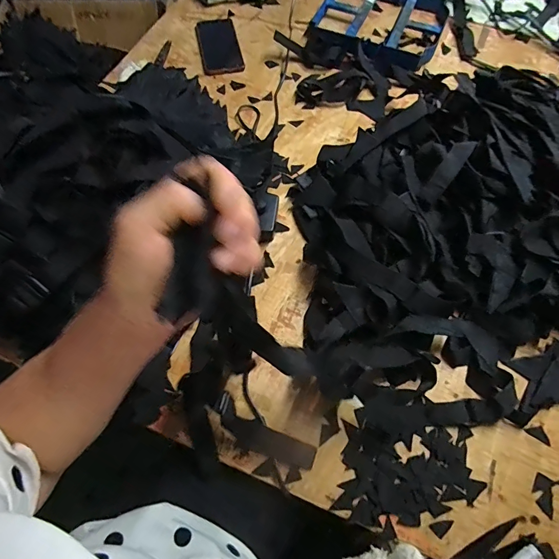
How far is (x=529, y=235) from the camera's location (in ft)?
1.642

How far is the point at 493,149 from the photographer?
0.503 m

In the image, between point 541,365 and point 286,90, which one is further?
point 286,90

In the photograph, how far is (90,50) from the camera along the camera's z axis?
0.967 metres

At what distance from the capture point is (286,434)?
0.465 metres

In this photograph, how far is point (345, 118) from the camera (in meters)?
0.715

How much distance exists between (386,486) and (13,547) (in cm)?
37.3

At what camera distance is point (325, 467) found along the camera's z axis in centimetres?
44.8

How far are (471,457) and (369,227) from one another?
0.298 m

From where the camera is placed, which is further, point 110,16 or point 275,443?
point 110,16

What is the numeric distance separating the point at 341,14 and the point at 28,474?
0.994 meters

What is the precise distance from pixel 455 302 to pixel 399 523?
26.9 cm

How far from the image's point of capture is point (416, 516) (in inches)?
16.85

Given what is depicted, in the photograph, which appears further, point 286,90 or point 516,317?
point 286,90

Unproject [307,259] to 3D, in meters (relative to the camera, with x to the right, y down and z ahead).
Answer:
(0.041, -0.029, 0.576)

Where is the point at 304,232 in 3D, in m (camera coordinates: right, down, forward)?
(0.038, -0.071, 0.593)

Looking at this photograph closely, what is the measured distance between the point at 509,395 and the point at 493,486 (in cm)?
10.3

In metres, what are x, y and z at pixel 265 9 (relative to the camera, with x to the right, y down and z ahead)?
(-0.030, -0.605, 0.873)

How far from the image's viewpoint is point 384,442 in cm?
46.1

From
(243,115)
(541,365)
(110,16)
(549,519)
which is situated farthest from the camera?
(110,16)

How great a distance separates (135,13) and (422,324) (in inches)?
70.29

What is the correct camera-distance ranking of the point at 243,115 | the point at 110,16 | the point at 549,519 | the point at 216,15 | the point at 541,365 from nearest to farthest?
the point at 549,519 → the point at 541,365 → the point at 243,115 → the point at 216,15 → the point at 110,16

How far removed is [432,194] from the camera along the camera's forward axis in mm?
514
